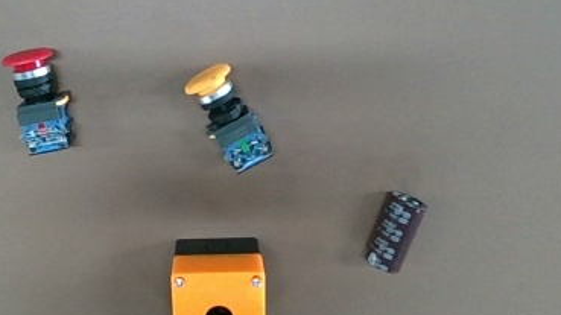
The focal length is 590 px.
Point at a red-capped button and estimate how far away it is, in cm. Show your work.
Location: (31, 58)
Edges: (4, 66), (53, 54)
Size in pixels = sqrt((53 - 4)^2 + (66 - 54)^2) = 50 px
True size ≈ 3.7 cm
Distance from the camera = focal length * true size / size in pixels = 590 * 3.7 / 50 = 43.7 cm
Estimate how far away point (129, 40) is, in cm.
46.1
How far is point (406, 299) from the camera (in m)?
0.52
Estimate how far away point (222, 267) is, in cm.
45.9
